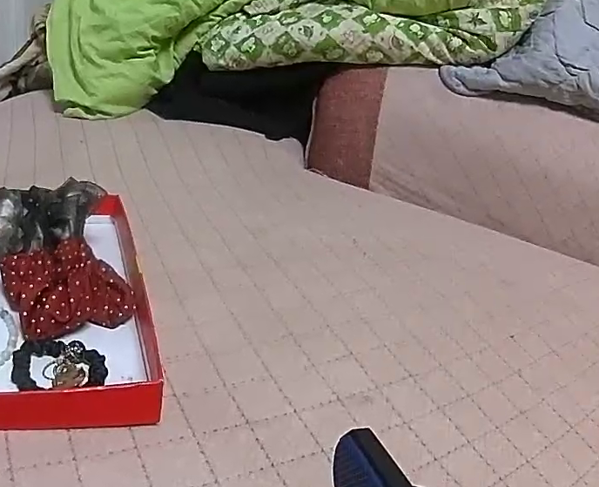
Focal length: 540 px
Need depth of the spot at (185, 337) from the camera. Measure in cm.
35.6
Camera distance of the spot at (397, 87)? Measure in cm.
73.5
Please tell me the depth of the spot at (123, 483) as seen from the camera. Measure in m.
0.232
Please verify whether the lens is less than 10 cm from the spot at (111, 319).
nope
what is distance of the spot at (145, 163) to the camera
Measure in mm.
639
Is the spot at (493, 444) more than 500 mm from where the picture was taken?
nope
